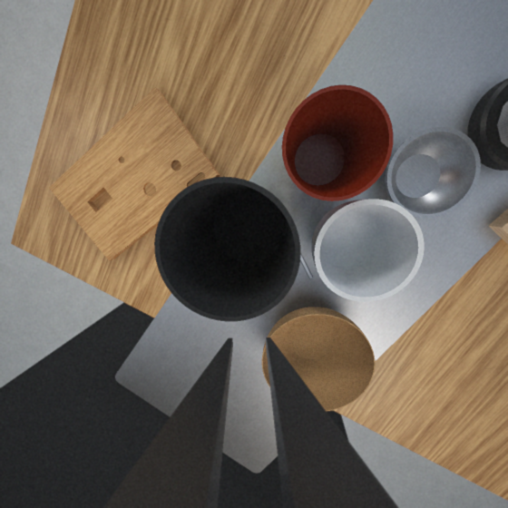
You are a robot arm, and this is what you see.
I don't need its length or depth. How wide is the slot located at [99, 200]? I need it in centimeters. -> ~1.6 cm
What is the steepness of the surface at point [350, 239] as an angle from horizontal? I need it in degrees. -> ~0°
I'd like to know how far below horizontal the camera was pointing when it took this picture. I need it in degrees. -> ~76°
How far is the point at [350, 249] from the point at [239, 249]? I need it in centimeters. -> ~13.2 cm
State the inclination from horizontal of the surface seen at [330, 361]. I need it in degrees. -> ~39°
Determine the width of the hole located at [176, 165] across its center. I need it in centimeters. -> ~1.2 cm
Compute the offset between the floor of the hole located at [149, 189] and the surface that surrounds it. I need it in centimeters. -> ~0.4 cm
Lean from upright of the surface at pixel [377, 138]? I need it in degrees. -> ~9°
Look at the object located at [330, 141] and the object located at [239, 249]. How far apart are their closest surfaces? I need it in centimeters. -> ~1.8 cm
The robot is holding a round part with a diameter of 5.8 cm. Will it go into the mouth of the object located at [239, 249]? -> yes
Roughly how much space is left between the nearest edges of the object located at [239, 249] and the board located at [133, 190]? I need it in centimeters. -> ~2.3 cm
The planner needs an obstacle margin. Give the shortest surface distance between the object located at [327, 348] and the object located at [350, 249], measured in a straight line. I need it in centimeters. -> ~2.6 cm
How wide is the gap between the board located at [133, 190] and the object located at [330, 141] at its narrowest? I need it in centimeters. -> ~8.1 cm
